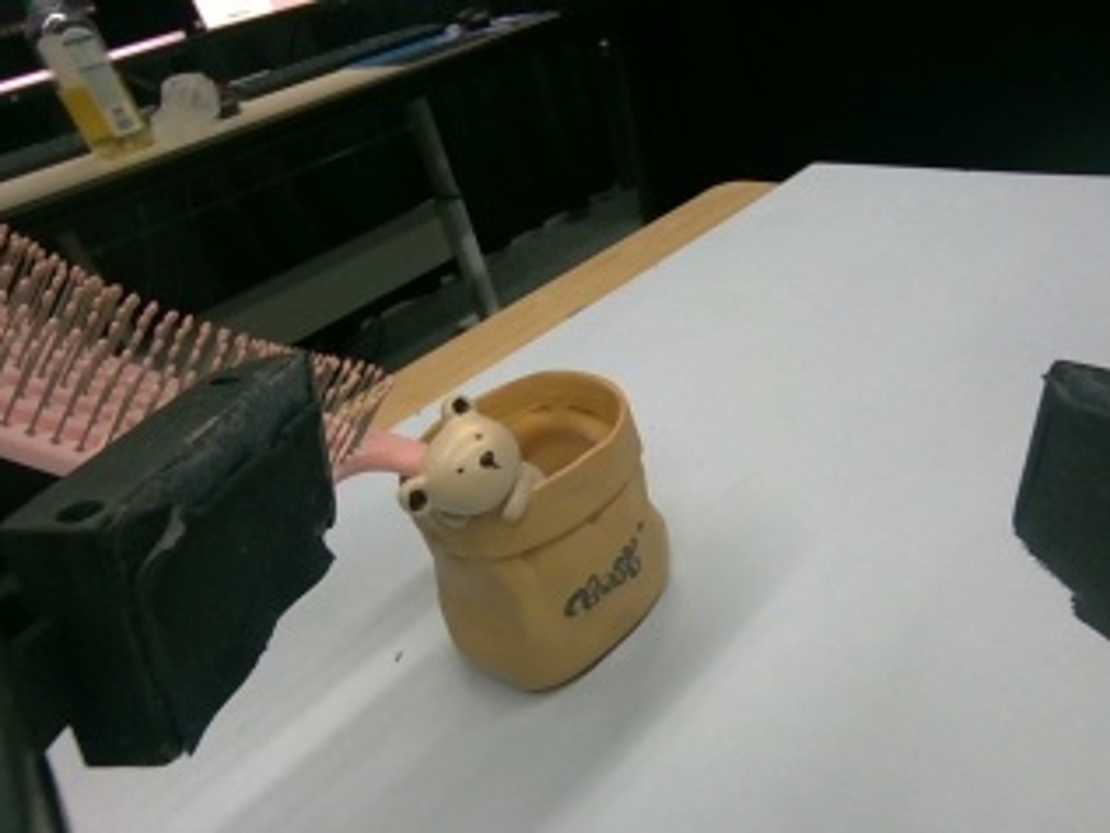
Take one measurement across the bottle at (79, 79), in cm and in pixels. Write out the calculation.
Real span ≈ 8.5 cm
Edges: (56, 92), (109, 63)
Span in pixels = √((109 − 56)² + (92 − 63)²) = 60 px
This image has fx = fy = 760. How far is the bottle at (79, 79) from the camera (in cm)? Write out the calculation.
Depth = focal length × real span / span in pixels = 760 × 8.5 / 60 = 107.7 cm
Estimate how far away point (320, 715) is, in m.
0.266
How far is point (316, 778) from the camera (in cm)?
24.5
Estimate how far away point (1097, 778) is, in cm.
19.4
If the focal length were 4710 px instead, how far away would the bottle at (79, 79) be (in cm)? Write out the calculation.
Depth = focal length × real span / span in pixels = 4710 × 8.5 / 60 = 667.2 cm
